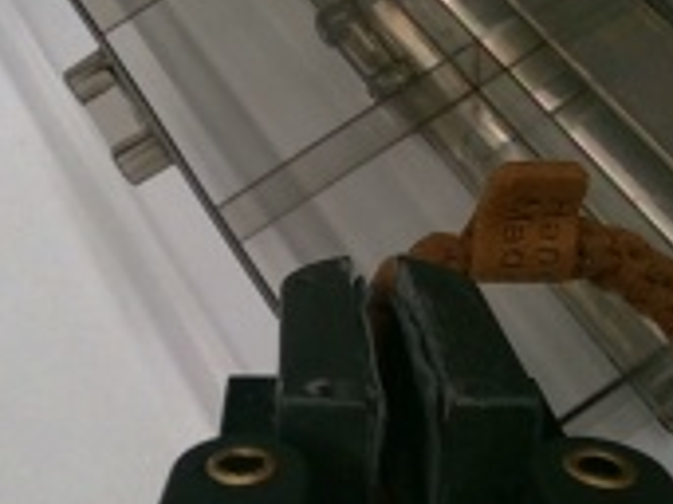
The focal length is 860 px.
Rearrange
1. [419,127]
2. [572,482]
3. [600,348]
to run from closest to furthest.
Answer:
[572,482] → [600,348] → [419,127]

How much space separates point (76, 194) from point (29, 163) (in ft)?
0.065

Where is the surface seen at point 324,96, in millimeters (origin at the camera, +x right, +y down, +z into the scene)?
(-4, -44, 243)

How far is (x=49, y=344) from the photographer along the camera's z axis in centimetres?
22.0

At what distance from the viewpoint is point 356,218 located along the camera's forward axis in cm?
22.6

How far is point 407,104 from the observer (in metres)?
0.238

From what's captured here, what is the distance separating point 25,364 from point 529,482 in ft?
0.588

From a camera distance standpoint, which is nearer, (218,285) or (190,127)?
(218,285)

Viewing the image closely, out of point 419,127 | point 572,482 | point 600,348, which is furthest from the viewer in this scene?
point 419,127

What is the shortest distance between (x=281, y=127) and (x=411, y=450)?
0.557ft

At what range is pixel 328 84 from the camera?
24.4cm

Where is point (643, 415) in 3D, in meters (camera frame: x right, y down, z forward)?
(0.070, 0.037, 0.200)

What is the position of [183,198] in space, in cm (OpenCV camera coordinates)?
(-4.3, -1.5, 23.4)

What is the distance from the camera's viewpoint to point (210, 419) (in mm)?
206

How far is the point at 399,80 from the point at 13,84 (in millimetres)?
118

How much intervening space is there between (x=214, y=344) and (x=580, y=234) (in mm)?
137

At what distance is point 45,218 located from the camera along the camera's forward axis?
23.6cm

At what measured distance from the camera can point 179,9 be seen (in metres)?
0.262

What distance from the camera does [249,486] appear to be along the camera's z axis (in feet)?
0.212

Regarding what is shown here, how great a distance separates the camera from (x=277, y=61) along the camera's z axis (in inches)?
9.83

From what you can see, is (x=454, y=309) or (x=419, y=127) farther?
(x=419, y=127)
